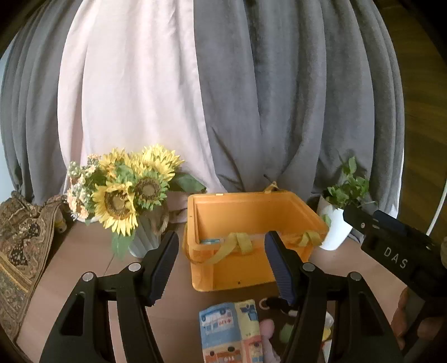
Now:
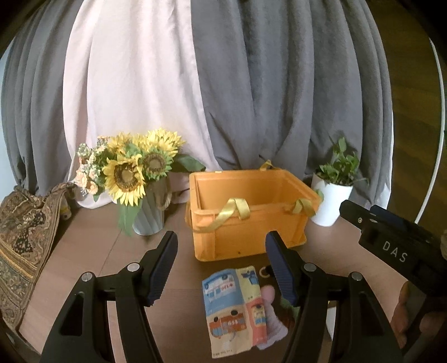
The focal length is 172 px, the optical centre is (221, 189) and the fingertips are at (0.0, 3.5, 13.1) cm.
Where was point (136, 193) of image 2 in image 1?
[128, 223]
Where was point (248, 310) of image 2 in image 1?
[245, 348]
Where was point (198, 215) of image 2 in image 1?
[196, 250]
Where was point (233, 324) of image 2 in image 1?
[229, 360]
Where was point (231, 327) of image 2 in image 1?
[227, 362]
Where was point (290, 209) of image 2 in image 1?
[296, 241]
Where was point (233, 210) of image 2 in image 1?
[234, 245]
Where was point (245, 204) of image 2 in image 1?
[248, 240]
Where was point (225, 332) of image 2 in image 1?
out of view
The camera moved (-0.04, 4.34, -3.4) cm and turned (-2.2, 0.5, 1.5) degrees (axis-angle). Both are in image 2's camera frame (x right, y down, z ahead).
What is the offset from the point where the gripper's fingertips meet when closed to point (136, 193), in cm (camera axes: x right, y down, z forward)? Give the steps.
Match in image 1: (128, 223)
Lens distortion: too large to triangulate
Estimated depth: about 28.5 cm
Right of the camera: about -15.5 cm
Down from the camera: about 0.7 cm
Offset = (right, down, depth) - fingertips = (-15.5, 0.7, 28.5) - (0.0, 3.5, 13.1) = (-15.5, -2.8, 15.4) cm
If I closed now, would that point be between the fingertips? no
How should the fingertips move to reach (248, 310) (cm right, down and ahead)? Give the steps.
Match in image 1: (245, 348)
Lens distortion: too large to triangulate
Estimated depth: about 21.8 cm
Right of the camera: about 4.2 cm
Down from the camera: about 18.9 cm
Offset = (right, down, depth) - fingertips = (4.2, 18.9, 21.8) - (0.0, 3.5, 13.1) = (4.2, 15.4, 8.7) cm
If I closed now, would that point be between the fingertips? no
